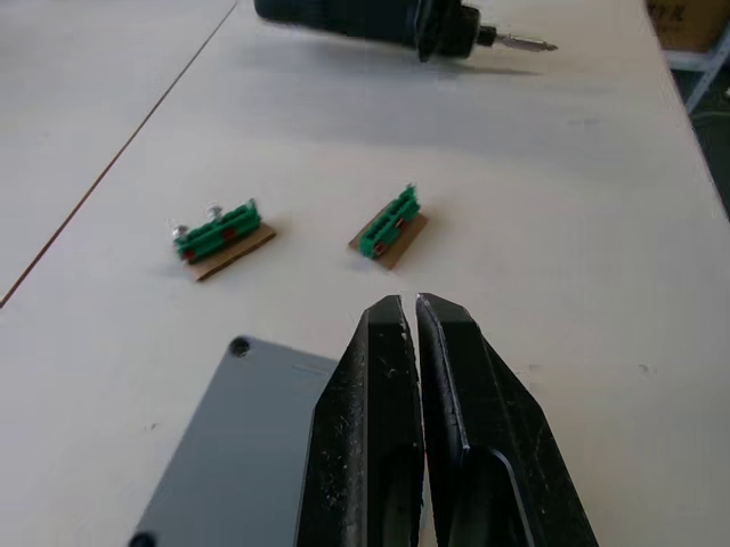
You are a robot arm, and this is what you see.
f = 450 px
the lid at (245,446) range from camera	5.3 inches.
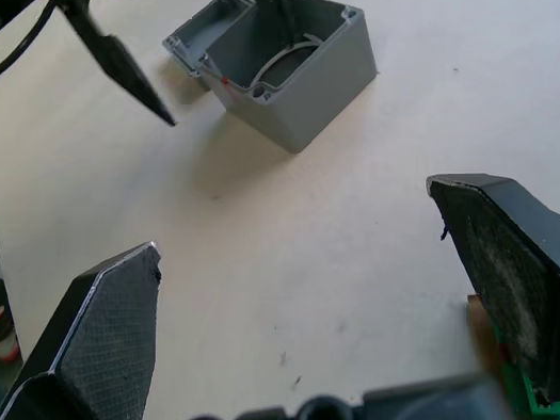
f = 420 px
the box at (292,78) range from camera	8.3 inches.
